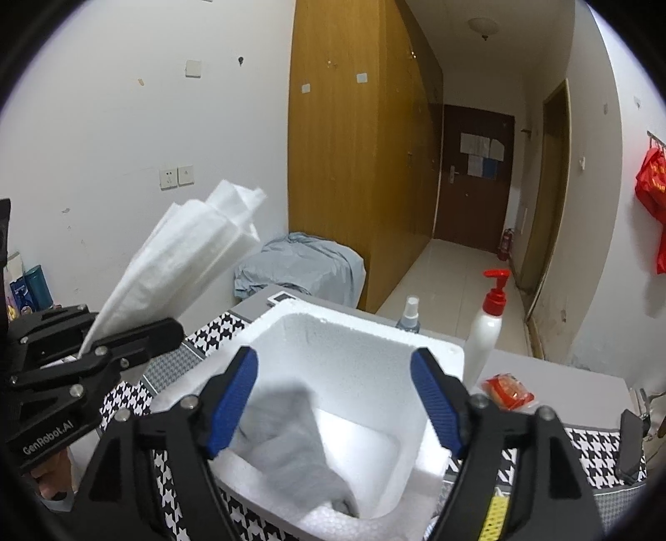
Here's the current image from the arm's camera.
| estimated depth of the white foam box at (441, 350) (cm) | 19 |
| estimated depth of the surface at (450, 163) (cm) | 303 |
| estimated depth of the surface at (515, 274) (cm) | 240 |
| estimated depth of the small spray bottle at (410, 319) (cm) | 33 |
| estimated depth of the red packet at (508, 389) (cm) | 29 |
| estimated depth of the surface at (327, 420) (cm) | 26 |
